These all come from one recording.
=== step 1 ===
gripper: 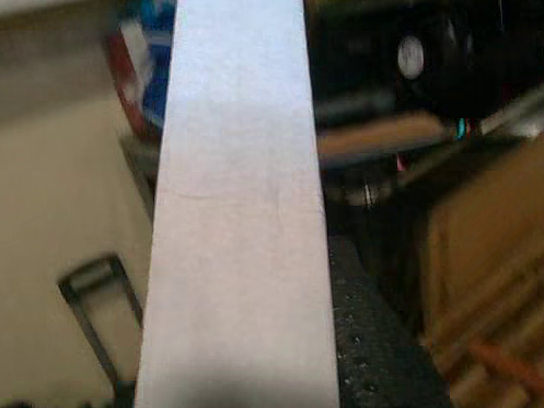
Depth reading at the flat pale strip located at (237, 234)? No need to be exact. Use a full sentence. The photo places the flat pale strip located at (237, 234) at a depth of 60 millimetres.
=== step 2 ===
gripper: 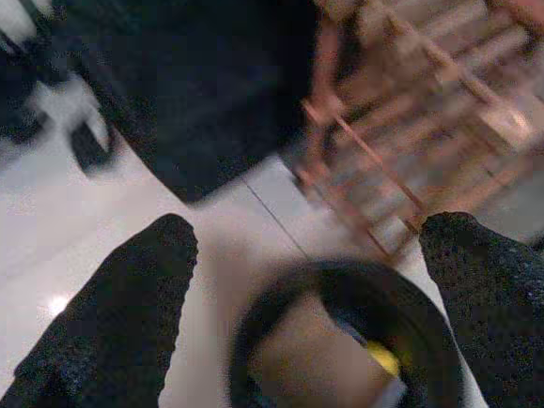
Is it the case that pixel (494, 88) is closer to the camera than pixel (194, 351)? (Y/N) Y
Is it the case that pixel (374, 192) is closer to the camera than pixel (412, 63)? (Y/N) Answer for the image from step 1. Y
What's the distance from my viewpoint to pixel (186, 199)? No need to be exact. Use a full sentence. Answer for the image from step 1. Pixel (186, 199) lies at roughly 62 millimetres from the camera.
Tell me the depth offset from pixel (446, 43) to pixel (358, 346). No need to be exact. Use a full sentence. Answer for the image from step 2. Subtracting the depth of pixel (446, 43) from that of pixel (358, 346) gives 215 millimetres.
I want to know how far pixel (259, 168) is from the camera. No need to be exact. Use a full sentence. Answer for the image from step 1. Seen from the camera, pixel (259, 168) lies at a depth of 65 millimetres.
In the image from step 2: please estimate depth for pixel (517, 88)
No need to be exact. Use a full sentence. The range from the camera to pixel (517, 88) is 277 millimetres.
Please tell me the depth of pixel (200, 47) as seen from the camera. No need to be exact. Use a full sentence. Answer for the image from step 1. The range from the camera to pixel (200, 47) is 70 millimetres.
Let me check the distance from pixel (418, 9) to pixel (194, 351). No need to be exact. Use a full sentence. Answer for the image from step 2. The segment joining pixel (418, 9) and pixel (194, 351) has a length of 554 millimetres.
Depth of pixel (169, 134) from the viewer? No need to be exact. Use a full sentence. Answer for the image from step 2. The camera is separated from pixel (169, 134) by 515 millimetres.
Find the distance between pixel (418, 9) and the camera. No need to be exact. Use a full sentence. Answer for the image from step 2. The depth of pixel (418, 9) is 340 millimetres.
